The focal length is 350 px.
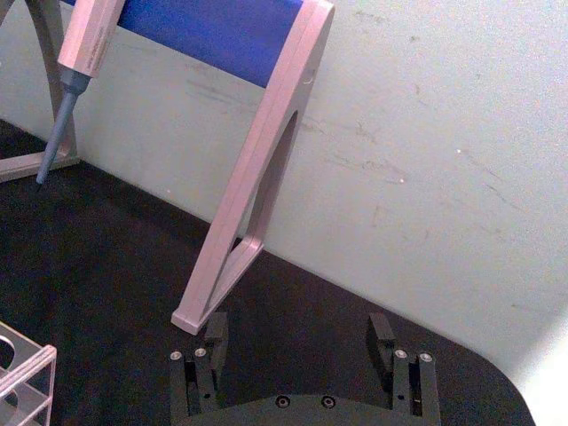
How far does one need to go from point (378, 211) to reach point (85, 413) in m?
0.32

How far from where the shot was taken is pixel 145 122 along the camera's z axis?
17.41 inches

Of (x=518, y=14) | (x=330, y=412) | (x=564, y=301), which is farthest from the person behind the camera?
(x=564, y=301)

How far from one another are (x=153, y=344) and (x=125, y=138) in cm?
29.1

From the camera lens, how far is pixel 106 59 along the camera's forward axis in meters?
0.43

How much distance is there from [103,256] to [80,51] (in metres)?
0.18

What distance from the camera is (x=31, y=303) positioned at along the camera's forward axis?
0.896 ft

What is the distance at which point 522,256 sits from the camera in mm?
375

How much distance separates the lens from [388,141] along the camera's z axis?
371 mm

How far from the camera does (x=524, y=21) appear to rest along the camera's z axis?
12.06 inches

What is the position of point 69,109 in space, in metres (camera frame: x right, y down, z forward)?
(-0.171, -0.084, 0.279)

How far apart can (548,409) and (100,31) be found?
61.9 centimetres

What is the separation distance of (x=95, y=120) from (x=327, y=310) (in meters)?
0.38

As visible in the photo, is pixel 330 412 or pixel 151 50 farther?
pixel 151 50

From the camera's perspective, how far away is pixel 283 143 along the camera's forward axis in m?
0.32

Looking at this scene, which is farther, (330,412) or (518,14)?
(518,14)

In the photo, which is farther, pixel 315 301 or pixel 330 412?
pixel 315 301

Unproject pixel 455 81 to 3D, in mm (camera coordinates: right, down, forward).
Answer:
(168, -128, 335)

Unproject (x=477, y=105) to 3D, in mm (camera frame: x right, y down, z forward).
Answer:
(191, -105, 337)

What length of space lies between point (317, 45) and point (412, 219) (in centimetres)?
22.5

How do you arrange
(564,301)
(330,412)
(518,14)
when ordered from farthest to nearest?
1. (564,301)
2. (518,14)
3. (330,412)

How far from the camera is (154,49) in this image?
16.03 inches

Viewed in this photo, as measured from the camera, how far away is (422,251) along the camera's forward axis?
40.1 centimetres
